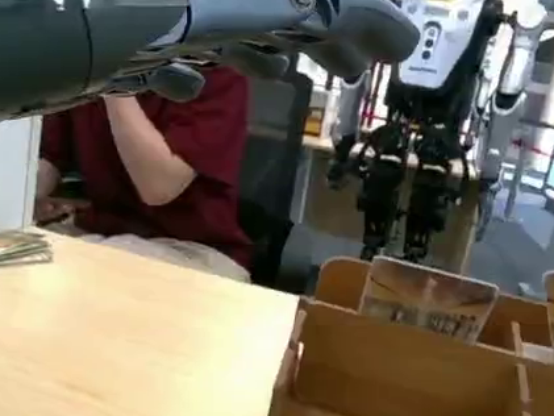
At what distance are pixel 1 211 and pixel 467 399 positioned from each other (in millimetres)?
542

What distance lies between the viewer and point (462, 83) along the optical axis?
6.243 ft

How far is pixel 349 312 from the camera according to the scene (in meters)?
0.263

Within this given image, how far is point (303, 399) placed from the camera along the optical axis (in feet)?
0.932

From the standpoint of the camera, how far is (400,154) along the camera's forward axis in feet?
6.702

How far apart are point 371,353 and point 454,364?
1.49 inches

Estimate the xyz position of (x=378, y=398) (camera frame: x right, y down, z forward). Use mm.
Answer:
(49, 93, 274)

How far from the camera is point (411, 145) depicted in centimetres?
203.5

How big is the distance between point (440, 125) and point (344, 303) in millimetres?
1796

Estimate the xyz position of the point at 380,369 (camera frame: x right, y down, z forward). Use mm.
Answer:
(49, 77, 268)

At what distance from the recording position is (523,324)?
27.6 cm

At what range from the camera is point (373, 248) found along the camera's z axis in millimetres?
2211

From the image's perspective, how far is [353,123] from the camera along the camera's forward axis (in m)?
2.137

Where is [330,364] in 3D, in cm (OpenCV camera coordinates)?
(2.6, 7.6, 27.4)

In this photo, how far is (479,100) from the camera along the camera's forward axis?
1946 mm

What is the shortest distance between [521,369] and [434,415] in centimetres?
4.8

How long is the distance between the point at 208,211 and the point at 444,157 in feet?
4.150
